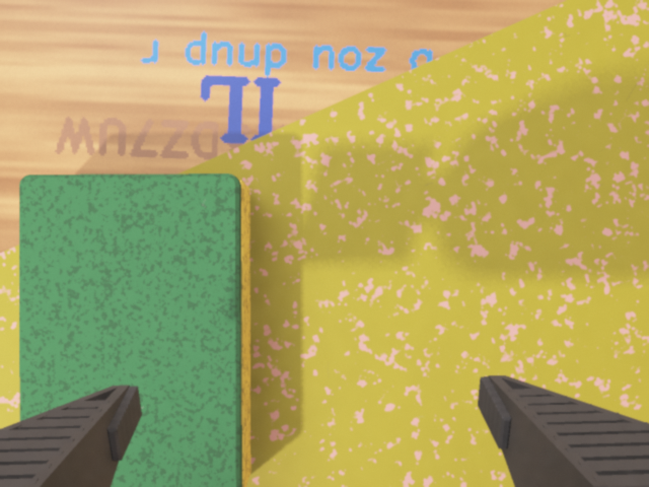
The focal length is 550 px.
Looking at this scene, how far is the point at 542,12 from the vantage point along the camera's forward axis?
18.2cm

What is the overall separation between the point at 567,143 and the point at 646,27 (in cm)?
4.6

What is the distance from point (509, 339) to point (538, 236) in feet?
0.115

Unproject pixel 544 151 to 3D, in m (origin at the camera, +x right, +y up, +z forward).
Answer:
(0.072, 0.030, 0.182)

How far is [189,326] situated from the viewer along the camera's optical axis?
0.157 metres

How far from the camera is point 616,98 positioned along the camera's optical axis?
18.2cm

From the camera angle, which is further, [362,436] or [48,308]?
[362,436]

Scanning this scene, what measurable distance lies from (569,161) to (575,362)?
2.60 inches

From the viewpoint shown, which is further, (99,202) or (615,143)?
(615,143)

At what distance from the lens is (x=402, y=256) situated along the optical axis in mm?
182

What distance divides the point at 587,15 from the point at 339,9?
0.082 meters

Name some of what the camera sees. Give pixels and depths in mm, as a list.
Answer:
- sponge (143, 314): 158 mm

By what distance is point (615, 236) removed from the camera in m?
0.182

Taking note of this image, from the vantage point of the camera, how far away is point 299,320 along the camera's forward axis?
182 millimetres

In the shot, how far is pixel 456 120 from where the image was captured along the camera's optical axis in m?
0.182

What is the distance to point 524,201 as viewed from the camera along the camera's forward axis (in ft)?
0.596

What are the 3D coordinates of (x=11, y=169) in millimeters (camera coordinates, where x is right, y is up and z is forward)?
(-104, 24, 184)
